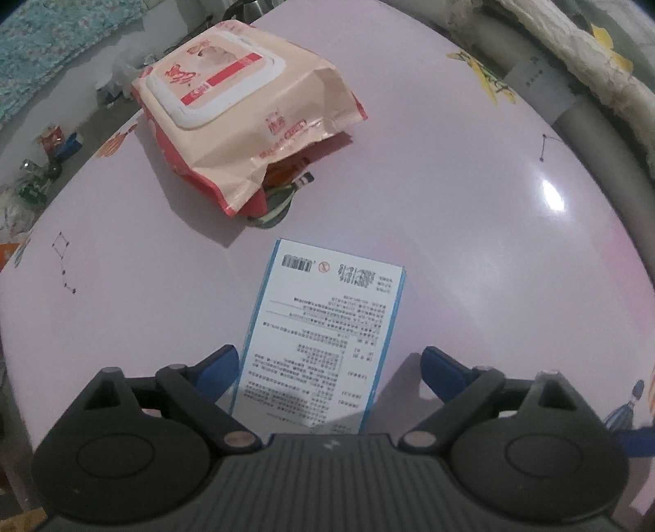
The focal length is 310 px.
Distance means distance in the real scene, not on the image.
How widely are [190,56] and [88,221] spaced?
170 millimetres

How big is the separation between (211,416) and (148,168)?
8.91 inches

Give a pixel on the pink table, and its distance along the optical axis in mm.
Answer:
(471, 229), 167 mm

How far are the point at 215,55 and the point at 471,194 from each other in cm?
20.0

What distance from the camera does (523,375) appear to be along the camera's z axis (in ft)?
0.478

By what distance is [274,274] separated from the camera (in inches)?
6.10

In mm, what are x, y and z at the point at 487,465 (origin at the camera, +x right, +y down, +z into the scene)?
(32, 39, 47)

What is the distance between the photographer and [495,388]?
3.01 inches

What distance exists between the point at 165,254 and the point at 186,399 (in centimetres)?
14.9

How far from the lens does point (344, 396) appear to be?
0.139 metres

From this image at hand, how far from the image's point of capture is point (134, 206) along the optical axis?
0.203m

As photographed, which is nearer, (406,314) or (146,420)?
(146,420)

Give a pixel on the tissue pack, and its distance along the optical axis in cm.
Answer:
(239,102), 14.8 cm

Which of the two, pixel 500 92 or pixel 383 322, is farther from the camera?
pixel 500 92

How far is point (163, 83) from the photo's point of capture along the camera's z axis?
16.2 centimetres

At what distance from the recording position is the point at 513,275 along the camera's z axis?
15.8cm

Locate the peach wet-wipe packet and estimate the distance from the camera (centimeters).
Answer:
(246, 123), 14.7 centimeters

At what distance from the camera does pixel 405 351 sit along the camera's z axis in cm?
15.8

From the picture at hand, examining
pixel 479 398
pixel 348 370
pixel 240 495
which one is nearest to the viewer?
pixel 240 495

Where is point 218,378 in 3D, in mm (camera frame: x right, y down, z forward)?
(-45, 41, 111)
